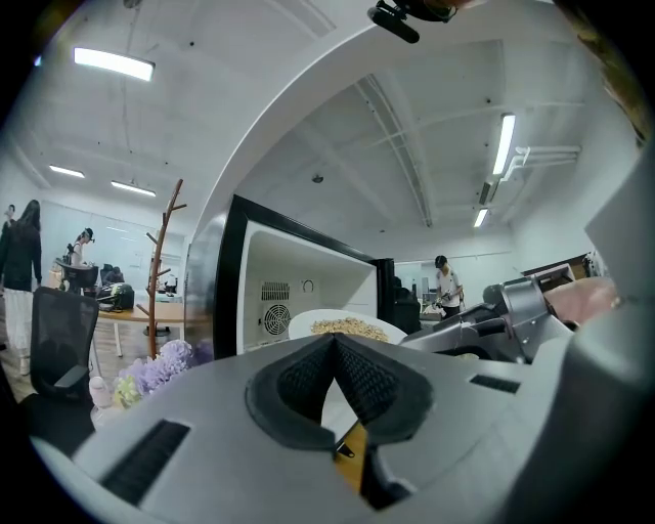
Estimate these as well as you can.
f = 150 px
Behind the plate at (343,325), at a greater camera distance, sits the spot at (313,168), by 8ft.
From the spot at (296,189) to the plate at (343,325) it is 11ft.
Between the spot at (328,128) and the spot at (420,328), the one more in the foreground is the spot at (420,328).
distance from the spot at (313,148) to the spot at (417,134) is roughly 5ft
